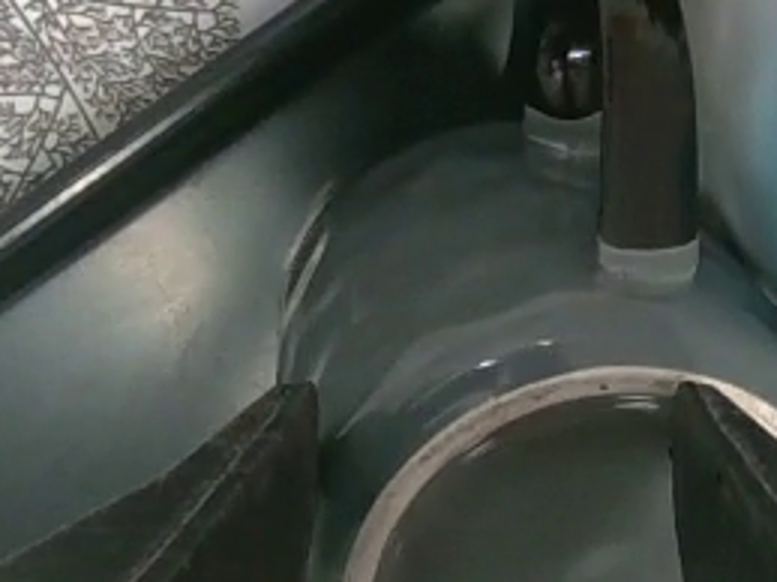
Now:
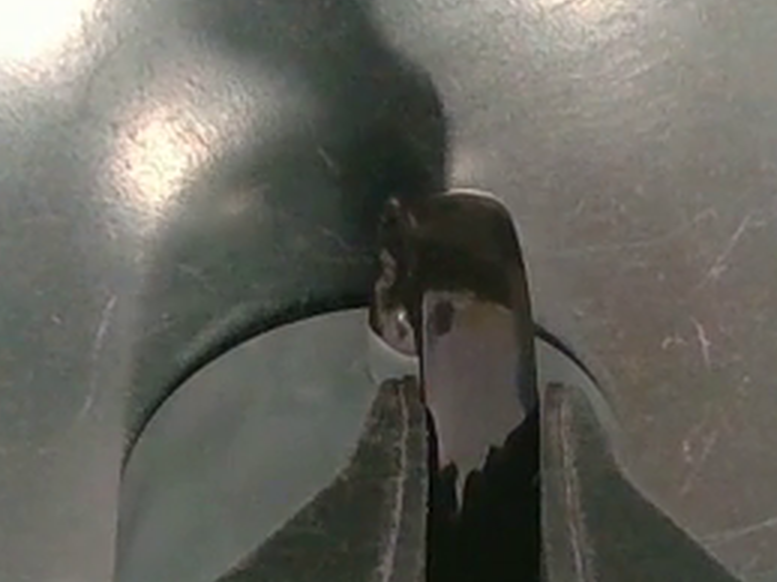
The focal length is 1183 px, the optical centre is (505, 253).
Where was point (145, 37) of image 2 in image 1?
[219, 322]
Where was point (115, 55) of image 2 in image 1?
[199, 338]
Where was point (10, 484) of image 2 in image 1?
out of view
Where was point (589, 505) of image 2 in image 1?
on the gripper
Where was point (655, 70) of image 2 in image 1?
hidden
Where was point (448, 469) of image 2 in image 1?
on the gripper
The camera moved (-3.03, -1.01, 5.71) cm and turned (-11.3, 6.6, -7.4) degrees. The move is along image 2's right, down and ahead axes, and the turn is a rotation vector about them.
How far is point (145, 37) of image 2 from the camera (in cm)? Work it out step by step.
Match in image 1: (219, 322)
Lens distortion: small
Corrected for the turn = (219, 322) rotated by (11.3, -6.6, 7.4) degrees = (74, 38)
Parallax in x = 74 - 145 = -71 px
Pixels from centre = 74 - 505 = -431 px
Depth = (focal length × move right - pixels from centre × move ahead) / parallax = (1183 × (-3.03) - (-431) × 5.71) / (-71) = (-3584.49 - (-2461.01)) / (-71) = -1123.48 / (-71) = 15.8 cm
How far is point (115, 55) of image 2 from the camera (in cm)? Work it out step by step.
Match in image 1: (199, 338)
Lens distortion: small
Corrected for the turn = (199, 338) rotated by (11.3, -6.6, 7.4) degrees = (52, 52)
Parallax in x = 52 - 115 = -63 px
Pixels from centre = 52 - 505 = -453 px
Depth = (focal length × move right - pixels from centre × move ahead) / parallax = (1183 × (-3.03) - (-453) × 5.71) / (-63) = (-3584.49 - (-2586.63)) / (-63) = -997.86 / (-63) = 15.8 cm
